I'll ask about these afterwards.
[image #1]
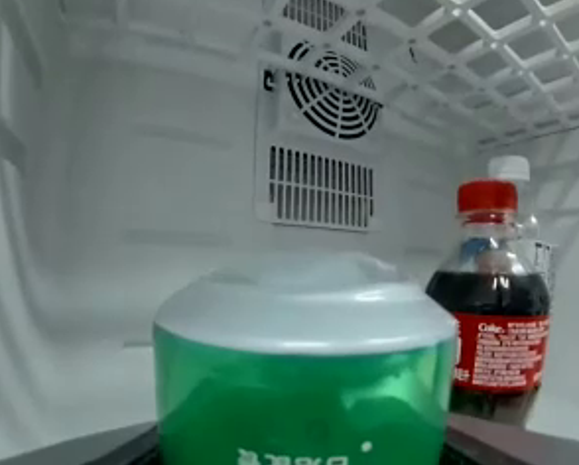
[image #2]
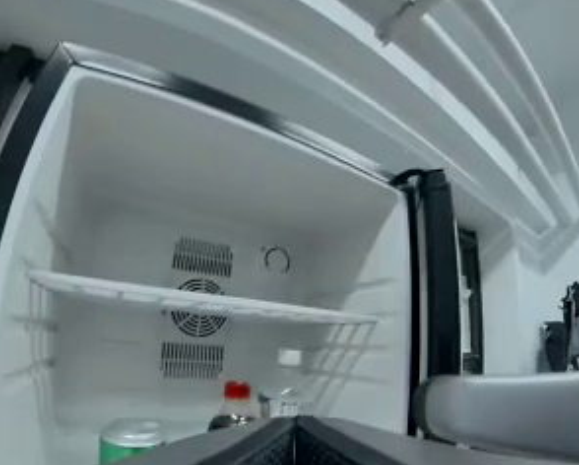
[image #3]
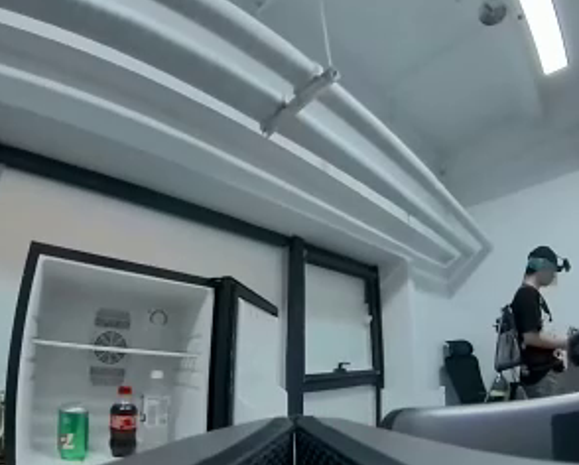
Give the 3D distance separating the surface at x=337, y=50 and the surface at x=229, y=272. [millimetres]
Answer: 1872 mm
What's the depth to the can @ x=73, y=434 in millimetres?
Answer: 434 mm
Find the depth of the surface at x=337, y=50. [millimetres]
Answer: 2139 mm
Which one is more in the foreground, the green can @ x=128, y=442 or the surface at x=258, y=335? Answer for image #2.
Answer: the green can @ x=128, y=442
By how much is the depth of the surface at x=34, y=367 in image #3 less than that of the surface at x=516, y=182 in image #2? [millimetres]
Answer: 1181 mm
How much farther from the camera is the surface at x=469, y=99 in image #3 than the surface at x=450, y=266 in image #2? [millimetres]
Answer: 2175 mm
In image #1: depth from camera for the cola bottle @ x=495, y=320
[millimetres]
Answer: 101 mm
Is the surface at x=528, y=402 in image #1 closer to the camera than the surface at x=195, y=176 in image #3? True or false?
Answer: true
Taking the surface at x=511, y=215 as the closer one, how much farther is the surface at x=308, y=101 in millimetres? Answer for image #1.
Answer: 69 mm
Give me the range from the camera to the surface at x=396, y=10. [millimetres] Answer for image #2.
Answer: 832 mm
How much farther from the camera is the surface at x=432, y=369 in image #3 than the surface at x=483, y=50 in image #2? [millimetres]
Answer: 1167 mm
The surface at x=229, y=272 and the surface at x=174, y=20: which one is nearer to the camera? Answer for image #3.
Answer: the surface at x=174, y=20
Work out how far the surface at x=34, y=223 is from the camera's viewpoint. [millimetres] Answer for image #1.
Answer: 115 mm
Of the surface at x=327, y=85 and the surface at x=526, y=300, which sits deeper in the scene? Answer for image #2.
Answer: the surface at x=526, y=300
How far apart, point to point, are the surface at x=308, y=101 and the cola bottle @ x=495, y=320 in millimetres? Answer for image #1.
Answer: 166 mm
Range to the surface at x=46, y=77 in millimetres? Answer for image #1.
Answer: 113 mm
